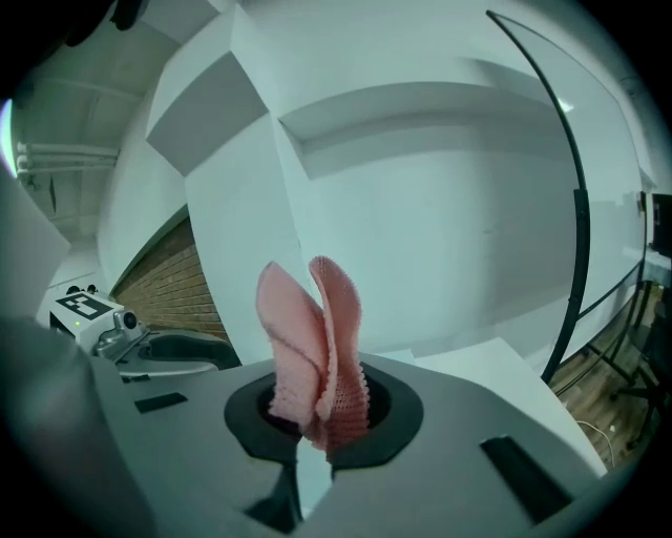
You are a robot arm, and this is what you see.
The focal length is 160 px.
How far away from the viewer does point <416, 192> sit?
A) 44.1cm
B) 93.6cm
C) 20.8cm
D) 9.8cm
A
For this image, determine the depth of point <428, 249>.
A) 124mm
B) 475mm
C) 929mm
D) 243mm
B
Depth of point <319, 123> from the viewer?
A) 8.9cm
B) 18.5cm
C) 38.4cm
C
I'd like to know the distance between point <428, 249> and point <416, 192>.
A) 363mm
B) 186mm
B
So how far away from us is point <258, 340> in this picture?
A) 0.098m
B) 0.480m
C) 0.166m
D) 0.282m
B
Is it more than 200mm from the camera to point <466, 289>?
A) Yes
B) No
A
